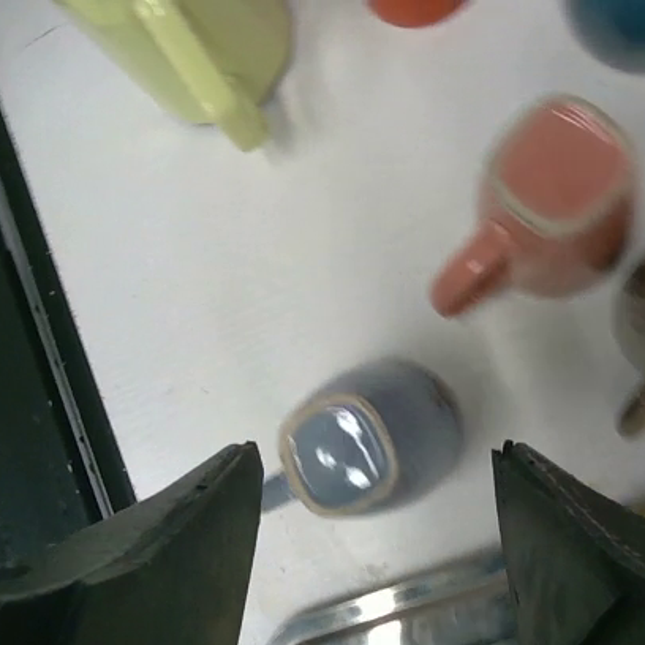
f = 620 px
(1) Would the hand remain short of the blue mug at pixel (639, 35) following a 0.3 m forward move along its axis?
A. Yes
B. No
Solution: B
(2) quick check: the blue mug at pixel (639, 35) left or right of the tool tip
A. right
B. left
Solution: A
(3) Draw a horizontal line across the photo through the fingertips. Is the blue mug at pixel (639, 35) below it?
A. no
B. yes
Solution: A
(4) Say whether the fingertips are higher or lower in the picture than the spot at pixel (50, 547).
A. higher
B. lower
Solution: A
